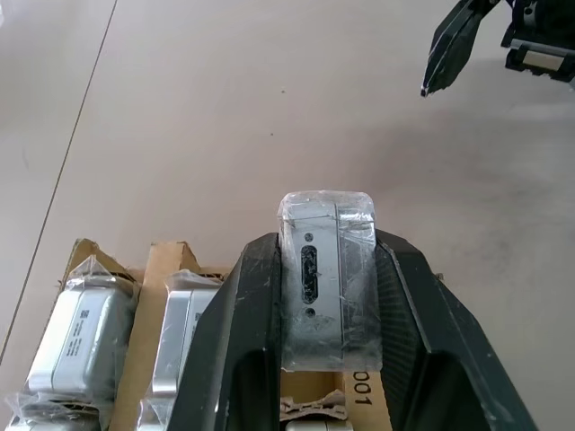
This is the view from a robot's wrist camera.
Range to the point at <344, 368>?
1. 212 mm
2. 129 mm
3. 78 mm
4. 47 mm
3.
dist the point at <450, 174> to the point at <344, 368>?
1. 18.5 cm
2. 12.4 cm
1.
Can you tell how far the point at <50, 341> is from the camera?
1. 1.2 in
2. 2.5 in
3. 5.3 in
3.
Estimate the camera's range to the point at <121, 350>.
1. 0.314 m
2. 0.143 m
2.
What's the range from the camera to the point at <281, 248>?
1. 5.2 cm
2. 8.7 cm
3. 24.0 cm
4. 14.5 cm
2.
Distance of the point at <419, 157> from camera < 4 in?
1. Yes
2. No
2.
